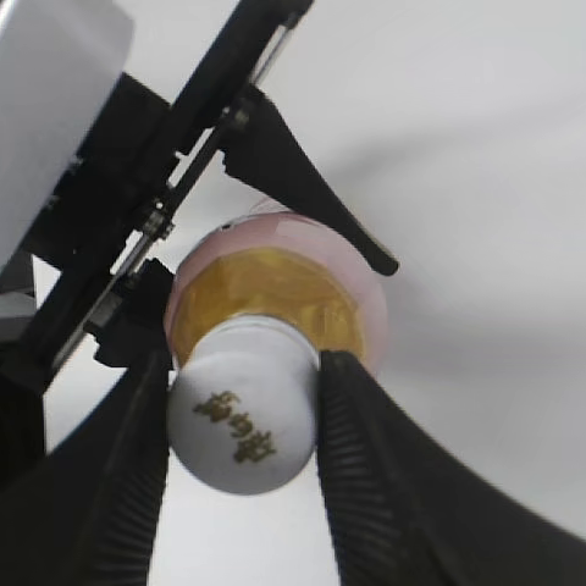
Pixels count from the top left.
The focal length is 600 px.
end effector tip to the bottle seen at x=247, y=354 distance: 2.1 cm
